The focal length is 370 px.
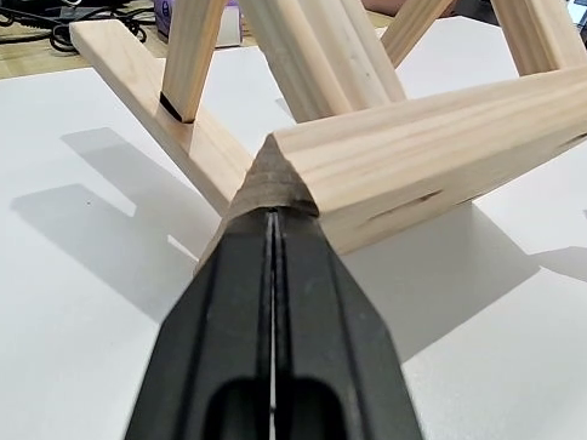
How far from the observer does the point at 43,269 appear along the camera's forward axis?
0.656 ft

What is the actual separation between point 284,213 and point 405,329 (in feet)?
0.516

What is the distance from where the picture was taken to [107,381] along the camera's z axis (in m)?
0.164

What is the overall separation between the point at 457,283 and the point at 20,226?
28.0cm

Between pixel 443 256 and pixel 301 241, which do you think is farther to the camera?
pixel 443 256

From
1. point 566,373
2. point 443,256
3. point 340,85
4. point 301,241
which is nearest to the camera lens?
point 301,241

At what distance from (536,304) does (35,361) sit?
0.932 ft

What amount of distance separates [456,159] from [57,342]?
0.619 feet

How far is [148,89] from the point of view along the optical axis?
223 mm

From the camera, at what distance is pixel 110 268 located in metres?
0.209

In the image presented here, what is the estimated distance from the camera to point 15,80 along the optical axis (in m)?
0.362

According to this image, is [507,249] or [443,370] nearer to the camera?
[443,370]

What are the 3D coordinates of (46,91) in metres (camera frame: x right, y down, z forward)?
(-0.248, -0.129, 0.354)

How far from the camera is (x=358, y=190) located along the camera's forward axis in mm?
90

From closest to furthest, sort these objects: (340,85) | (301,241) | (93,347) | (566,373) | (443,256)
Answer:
(301,241)
(340,85)
(93,347)
(566,373)
(443,256)

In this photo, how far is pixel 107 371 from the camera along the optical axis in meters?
0.167

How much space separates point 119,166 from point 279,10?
21.5 cm

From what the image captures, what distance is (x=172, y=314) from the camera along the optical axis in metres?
0.064

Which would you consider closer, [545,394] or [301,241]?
[301,241]

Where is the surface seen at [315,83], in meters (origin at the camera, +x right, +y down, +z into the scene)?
(0.007, -0.044, 0.115)

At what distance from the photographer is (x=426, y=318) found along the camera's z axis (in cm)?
22.2

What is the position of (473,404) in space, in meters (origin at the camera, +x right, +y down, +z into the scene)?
(0.088, 0.090, 0.189)

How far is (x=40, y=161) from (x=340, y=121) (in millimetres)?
270
